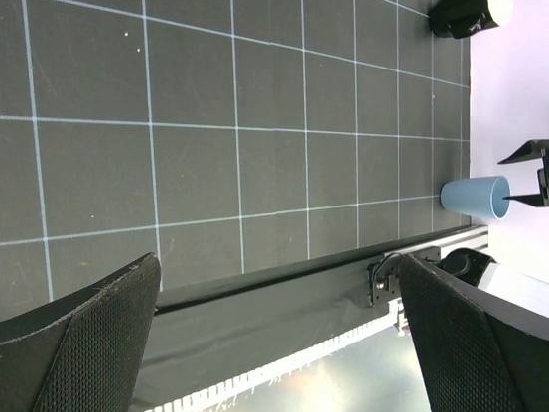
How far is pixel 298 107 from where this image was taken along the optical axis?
0.530m

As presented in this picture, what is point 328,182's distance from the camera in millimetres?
568

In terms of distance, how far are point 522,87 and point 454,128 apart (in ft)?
0.559

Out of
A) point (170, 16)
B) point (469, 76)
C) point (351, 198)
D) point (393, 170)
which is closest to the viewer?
point (170, 16)

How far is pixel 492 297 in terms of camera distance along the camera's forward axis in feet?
0.321

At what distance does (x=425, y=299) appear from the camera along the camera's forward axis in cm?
12.0

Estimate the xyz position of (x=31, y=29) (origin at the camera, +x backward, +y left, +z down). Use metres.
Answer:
(-0.350, 0.214, -0.155)

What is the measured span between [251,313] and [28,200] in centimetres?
27.7

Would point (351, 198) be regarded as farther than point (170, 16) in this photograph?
Yes

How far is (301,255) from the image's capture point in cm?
54.5

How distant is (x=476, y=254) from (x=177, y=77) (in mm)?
489

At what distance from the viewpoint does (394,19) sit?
0.640 metres

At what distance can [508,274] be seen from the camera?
0.531 m

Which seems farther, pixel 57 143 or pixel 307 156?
pixel 307 156

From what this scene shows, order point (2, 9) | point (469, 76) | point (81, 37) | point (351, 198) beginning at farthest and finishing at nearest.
point (469, 76), point (351, 198), point (81, 37), point (2, 9)

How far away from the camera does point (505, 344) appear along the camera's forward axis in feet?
0.252

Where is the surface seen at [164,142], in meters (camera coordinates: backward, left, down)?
(-0.424, 0.118, -0.068)

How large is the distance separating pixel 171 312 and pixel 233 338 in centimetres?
9.1

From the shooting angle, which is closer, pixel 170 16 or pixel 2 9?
pixel 2 9

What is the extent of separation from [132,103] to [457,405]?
0.393 metres

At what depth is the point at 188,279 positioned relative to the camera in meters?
0.447

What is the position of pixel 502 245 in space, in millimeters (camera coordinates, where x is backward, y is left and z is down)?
(-844, -509, 88)

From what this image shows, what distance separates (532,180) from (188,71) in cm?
71.3
